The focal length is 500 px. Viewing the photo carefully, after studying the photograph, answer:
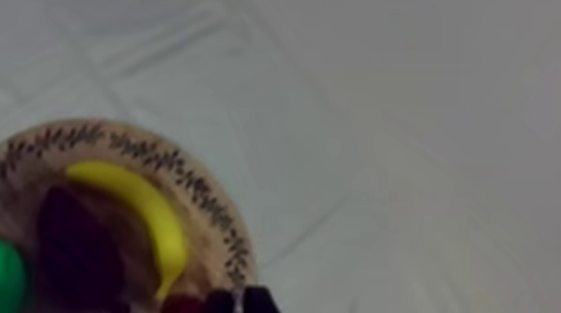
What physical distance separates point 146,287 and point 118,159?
0.119 m

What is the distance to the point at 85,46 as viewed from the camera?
478 millimetres

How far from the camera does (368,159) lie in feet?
1.873

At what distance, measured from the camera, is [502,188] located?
1.597 feet

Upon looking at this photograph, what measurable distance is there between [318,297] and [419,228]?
156 millimetres

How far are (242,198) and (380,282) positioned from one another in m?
0.177

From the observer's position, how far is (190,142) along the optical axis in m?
0.492

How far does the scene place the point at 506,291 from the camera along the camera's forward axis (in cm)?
52.9

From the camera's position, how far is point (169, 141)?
48.3 centimetres

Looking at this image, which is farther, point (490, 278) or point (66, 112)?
point (490, 278)

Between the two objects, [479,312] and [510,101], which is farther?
[479,312]

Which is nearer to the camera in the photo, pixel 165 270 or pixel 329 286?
pixel 165 270

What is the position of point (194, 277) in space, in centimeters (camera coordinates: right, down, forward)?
(-7.9, 11.0, 44.4)

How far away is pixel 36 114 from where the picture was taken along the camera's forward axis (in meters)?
0.435

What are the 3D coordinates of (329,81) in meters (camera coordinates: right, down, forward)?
(0.056, -0.086, 0.570)

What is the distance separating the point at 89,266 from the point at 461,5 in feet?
1.320

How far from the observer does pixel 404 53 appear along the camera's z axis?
1.650ft

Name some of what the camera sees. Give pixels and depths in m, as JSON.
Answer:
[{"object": "board", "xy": [17, 151], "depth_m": 0.407}, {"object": "grapes", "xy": [79, 252], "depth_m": 0.367}]
